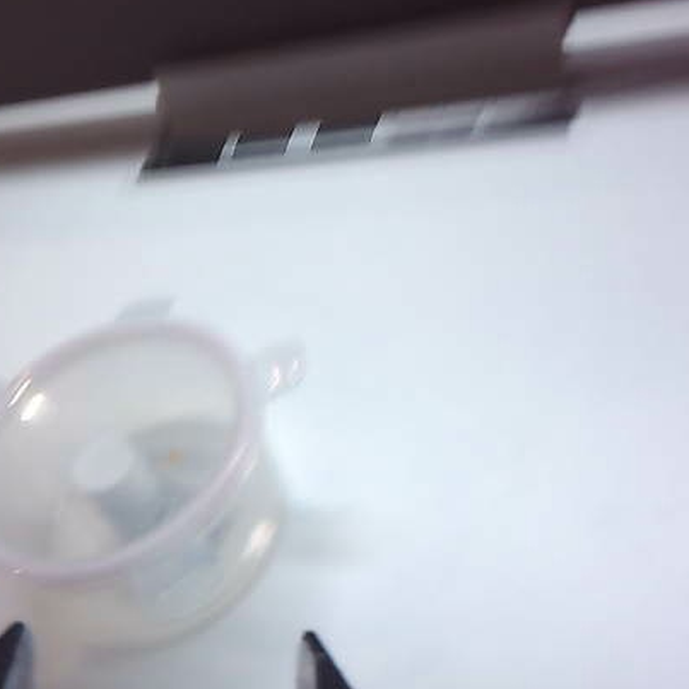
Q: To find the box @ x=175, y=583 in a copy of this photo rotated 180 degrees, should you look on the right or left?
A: right
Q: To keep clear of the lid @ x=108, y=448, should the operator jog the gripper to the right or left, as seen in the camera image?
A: right
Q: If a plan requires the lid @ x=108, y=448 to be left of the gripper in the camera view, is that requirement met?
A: yes
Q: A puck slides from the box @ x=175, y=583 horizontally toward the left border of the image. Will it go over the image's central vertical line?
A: no
